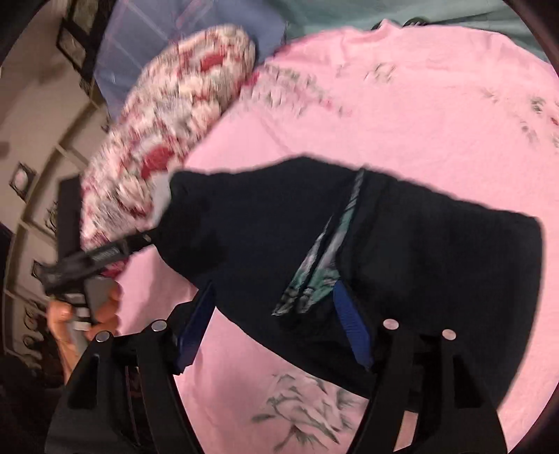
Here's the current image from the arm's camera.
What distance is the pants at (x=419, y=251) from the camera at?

I'd say 12.7 cm.

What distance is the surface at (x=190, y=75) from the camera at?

I'd say 38.3 cm.

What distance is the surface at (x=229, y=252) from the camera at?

I'd say 22.4 cm.

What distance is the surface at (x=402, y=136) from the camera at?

I'd say 19.2 cm.

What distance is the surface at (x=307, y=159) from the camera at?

I'd say 21.8 cm.

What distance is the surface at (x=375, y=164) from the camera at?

I'd say 19.6 cm.

